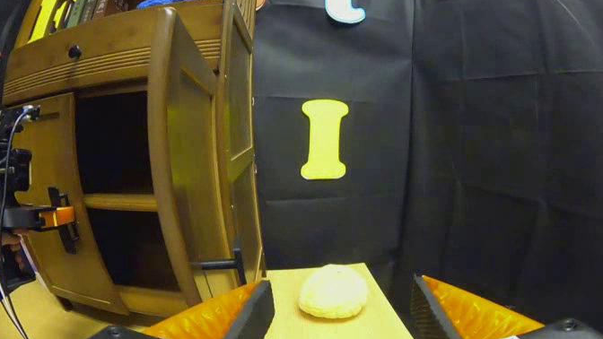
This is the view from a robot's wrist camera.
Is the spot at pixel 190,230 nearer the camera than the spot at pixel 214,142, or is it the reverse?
the spot at pixel 190,230
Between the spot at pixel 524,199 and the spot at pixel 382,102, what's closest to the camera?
the spot at pixel 524,199
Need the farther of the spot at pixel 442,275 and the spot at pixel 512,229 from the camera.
the spot at pixel 442,275
